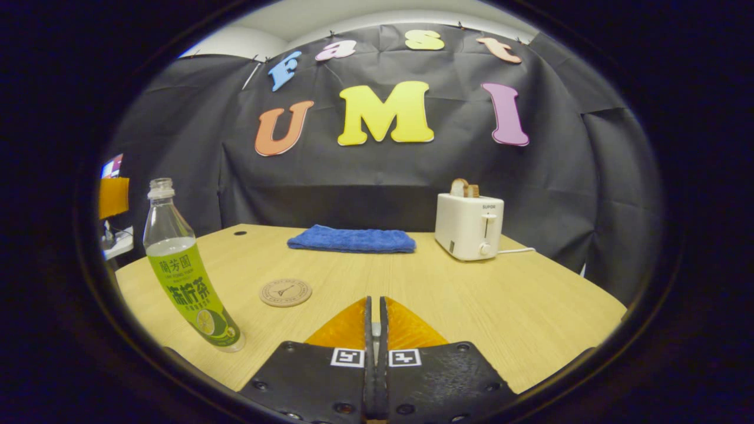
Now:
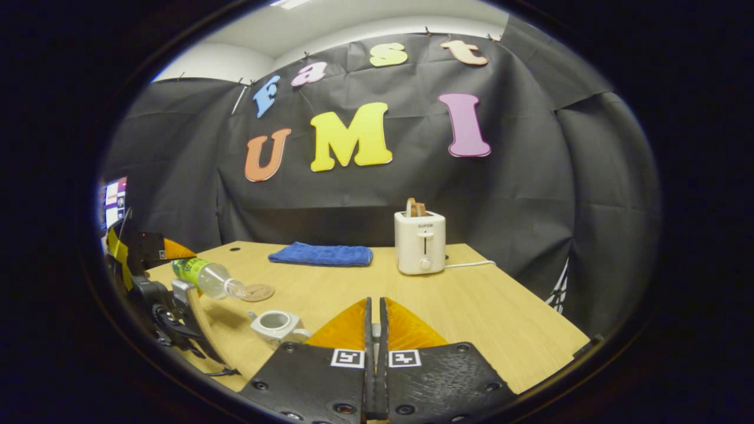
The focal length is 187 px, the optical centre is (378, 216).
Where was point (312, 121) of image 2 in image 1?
[341, 93]
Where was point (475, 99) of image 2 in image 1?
[514, 91]
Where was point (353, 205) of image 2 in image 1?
[388, 184]
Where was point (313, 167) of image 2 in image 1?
[341, 141]
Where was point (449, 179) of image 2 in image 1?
[490, 164]
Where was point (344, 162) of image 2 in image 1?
[378, 137]
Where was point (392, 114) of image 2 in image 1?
[433, 94]
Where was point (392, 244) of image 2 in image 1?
[431, 228]
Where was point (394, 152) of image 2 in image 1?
[436, 132]
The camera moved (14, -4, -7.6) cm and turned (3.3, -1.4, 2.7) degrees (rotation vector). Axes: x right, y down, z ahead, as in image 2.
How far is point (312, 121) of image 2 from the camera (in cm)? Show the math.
Same point in image 1: (341, 93)
Lens distortion: too large to triangulate
Depth by eye ≈ 73.8 cm
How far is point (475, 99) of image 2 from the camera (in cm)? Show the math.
Same point in image 1: (514, 91)
Lens distortion: too large to triangulate
Depth by eye ≈ 51.0 cm
